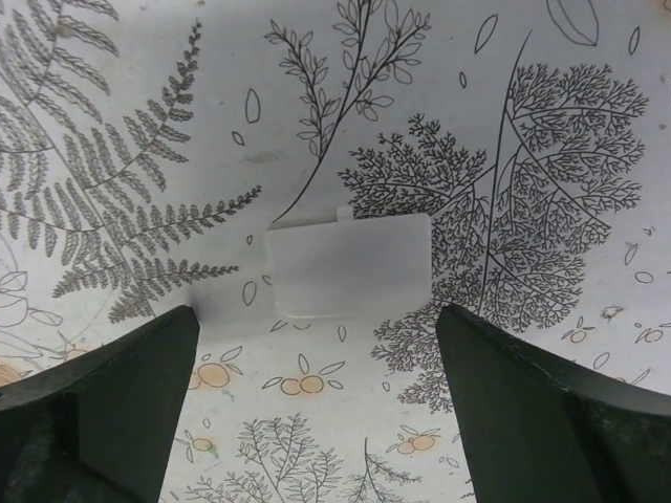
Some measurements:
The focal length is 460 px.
Compute the depth of the translucent tabbed plate at <347, 267> in camera coordinates. Use m. Format: JSON Answer: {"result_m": 0.138}
If the jaws kept going straight ahead, would they pass within 0.04 m of the translucent tabbed plate at <347, 267>? Format: JSON Answer: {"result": true}
